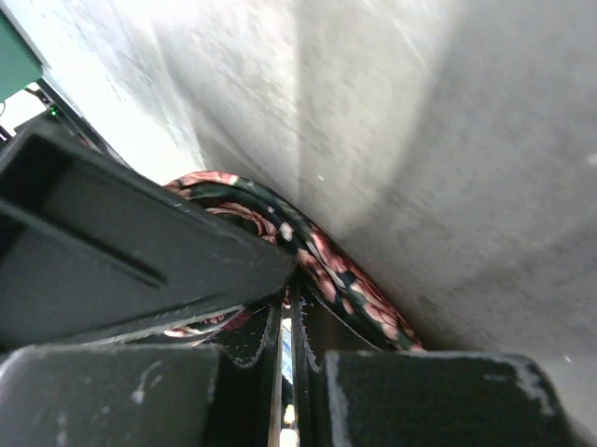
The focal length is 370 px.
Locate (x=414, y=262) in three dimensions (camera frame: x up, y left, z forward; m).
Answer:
(-0.008, -0.025, 0.078)

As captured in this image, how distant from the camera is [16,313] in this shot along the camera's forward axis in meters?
0.10

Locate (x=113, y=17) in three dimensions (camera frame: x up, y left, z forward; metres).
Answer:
(0.068, 0.060, 0.116)

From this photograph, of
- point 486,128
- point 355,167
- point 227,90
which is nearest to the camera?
point 486,128

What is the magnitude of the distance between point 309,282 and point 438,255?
5.1 centimetres

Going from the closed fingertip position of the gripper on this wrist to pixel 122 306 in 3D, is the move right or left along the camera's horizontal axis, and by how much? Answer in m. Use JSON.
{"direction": "left", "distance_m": 0.043}

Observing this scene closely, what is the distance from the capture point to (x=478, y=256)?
6.1 cm

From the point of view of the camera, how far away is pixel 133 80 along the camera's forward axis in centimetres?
14.9

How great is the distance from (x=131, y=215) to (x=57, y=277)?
0.03 meters

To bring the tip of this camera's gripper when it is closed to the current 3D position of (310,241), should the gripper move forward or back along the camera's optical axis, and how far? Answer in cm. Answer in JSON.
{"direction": "back", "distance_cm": 4.4}

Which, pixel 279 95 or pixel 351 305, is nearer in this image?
pixel 279 95

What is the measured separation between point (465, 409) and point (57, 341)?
10.1 cm

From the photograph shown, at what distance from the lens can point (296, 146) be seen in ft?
0.27

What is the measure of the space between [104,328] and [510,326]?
9.5 cm

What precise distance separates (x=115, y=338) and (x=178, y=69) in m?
0.08

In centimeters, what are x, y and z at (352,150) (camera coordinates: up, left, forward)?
(1.4, -1.0, 6.8)

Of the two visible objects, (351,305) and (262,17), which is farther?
(351,305)

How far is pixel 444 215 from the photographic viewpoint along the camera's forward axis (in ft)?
0.20

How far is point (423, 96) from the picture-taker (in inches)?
1.89

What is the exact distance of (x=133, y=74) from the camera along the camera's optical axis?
0.14m

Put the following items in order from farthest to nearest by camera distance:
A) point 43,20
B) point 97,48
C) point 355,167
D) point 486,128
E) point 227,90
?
point 43,20
point 97,48
point 227,90
point 355,167
point 486,128

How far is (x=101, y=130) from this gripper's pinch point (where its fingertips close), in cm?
31.7

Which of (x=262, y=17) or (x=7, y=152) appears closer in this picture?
(x=262, y=17)

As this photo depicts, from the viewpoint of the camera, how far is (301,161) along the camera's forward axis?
0.282 feet

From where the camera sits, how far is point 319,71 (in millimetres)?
60

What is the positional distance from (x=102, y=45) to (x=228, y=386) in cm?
16.5

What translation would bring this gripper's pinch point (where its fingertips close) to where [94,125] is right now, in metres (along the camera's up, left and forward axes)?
(0.125, 0.206, 0.224)
